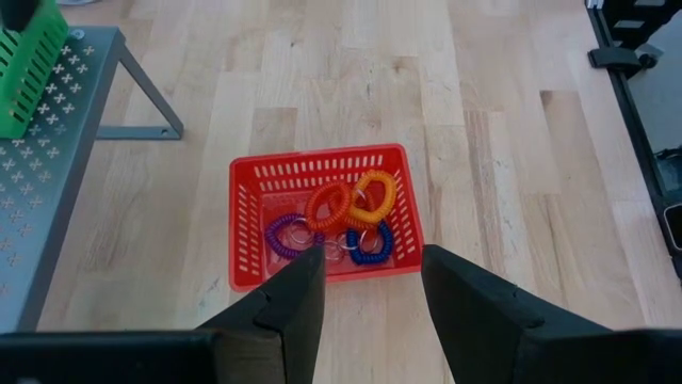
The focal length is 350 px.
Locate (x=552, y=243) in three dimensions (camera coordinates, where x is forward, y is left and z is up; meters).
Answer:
(0.334, -0.204, -0.047)

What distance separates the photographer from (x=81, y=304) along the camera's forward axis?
11.89 inches

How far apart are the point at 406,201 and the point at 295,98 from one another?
18.6 centimetres

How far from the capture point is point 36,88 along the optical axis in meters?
0.215

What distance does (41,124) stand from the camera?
0.704ft

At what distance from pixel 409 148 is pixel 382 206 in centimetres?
9.7

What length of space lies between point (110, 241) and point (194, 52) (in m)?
0.238

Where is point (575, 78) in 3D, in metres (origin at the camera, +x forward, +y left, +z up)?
(0.414, -0.282, 0.142)

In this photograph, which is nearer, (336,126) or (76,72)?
(76,72)

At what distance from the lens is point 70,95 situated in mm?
223

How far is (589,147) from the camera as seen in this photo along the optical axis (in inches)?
14.84

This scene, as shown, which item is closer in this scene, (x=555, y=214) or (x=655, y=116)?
(x=555, y=214)

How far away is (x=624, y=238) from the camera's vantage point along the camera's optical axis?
33.8cm

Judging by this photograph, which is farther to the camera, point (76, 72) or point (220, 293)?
point (220, 293)

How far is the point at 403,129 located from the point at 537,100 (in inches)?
6.56

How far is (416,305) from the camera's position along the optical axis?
0.309 meters

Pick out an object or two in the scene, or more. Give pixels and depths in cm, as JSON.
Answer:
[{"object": "red basket", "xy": [319, 213], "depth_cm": 32.9}]

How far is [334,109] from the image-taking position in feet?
1.274
